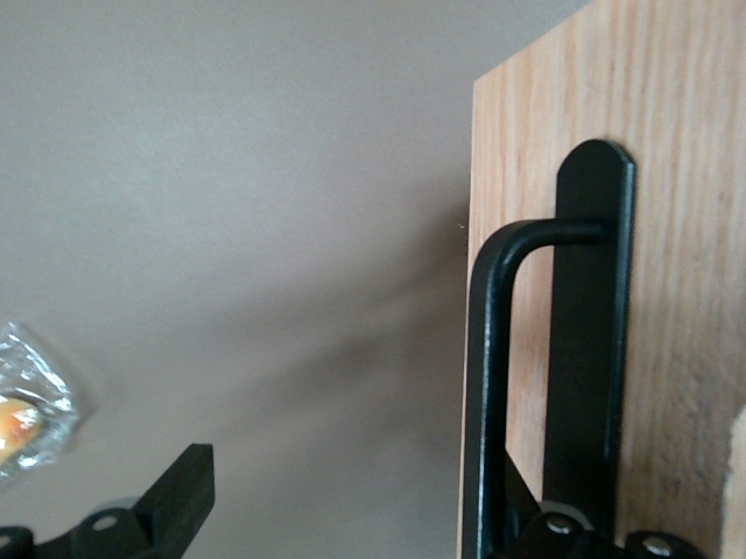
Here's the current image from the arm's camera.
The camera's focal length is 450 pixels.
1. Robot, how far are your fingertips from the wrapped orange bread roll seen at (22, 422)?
27.5 centimetres
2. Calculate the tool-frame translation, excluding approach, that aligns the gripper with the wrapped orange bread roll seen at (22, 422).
left 22.9 centimetres; down 6.4 centimetres
